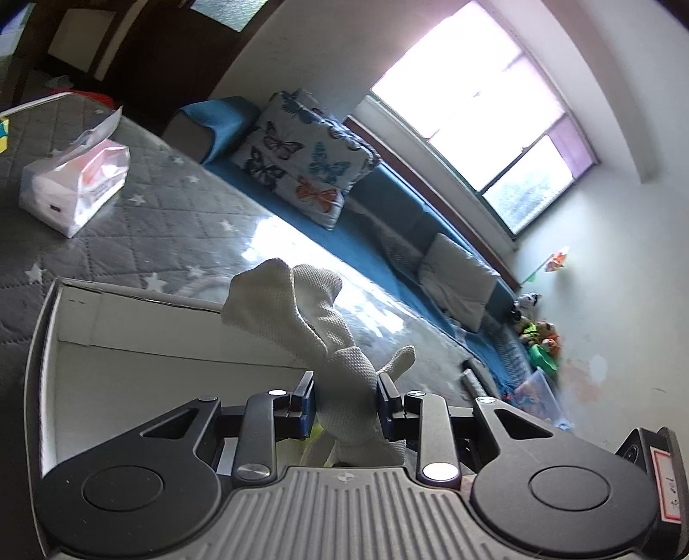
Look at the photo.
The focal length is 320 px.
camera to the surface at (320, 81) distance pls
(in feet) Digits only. 5.0
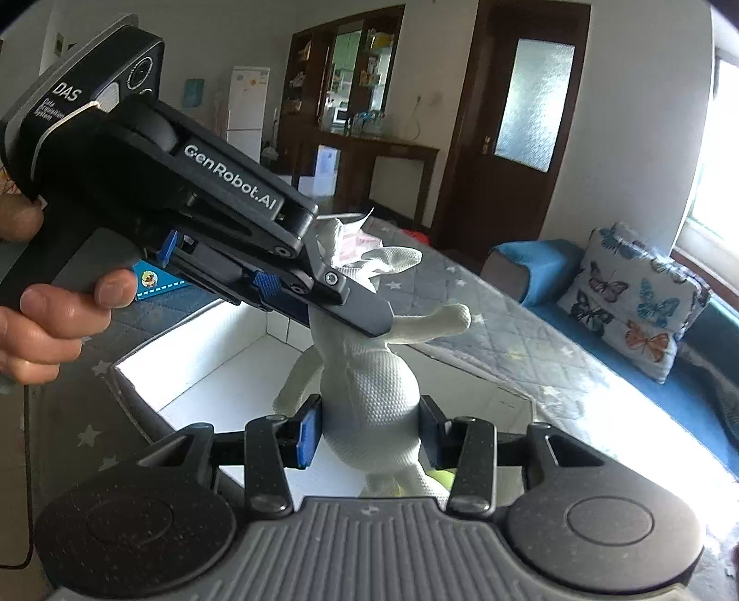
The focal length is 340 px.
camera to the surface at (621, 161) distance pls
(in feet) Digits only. 4.3
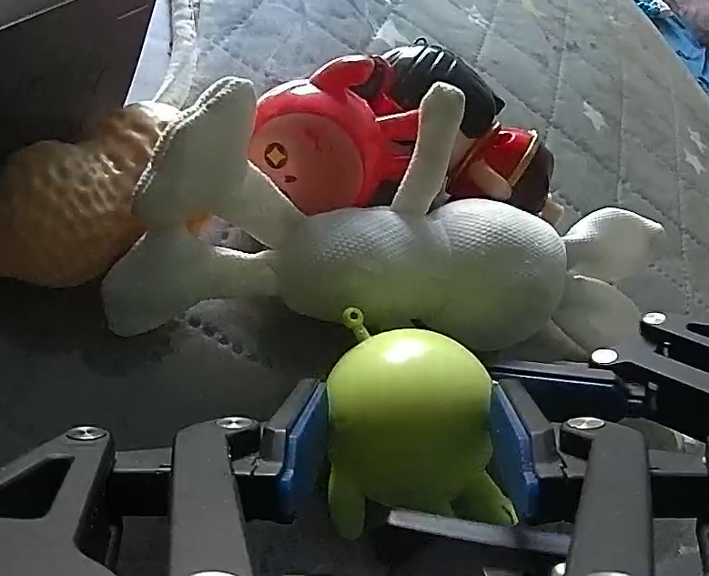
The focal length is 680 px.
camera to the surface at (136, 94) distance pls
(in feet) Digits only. 0.7
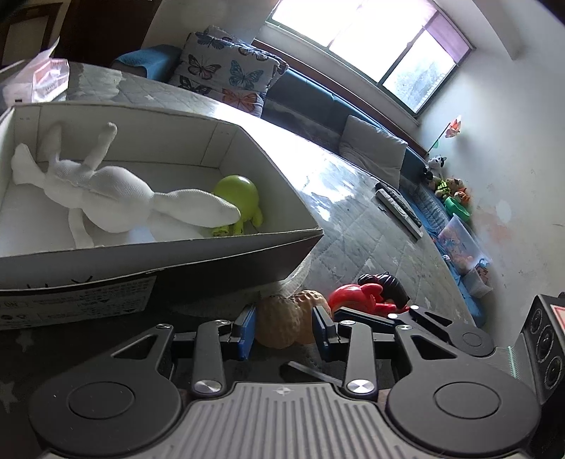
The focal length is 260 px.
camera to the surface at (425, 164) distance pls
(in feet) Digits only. 7.2
